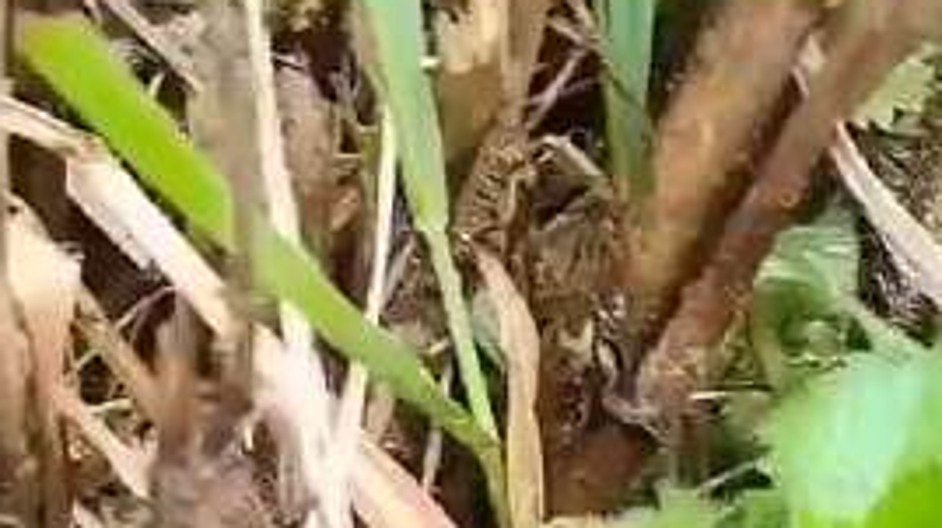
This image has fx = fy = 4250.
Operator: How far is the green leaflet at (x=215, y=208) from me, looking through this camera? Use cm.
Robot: Around 46.5 cm.
